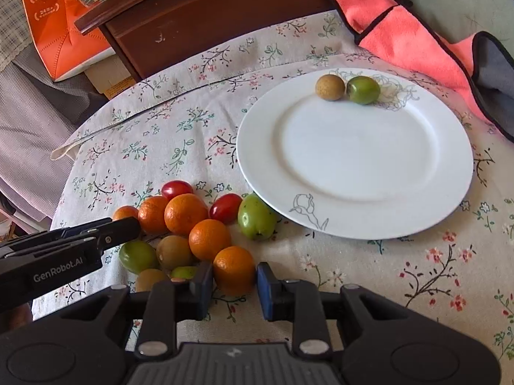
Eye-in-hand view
In which direction, left or right, would the white plate seen at (384,169) need to slide to be horizontally centred in this wrist-camera image? Format: JSON Answer: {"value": "left"}
In the image, to move the white plate seen at (384,169) to the brown round fruit seen at (172,251), is the direction down or up? Format: JSON Answer: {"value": "down"}
Judging by the photo, is the green fruit seen at (258,220) more to the left or more to the right than the brown round fruit seen at (172,251)? Format: JSON Answer: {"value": "right"}
Is a gripper opening of 2 inches too small to fit around the green fruit seen at (258,220)? Format: JSON Answer: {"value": false}
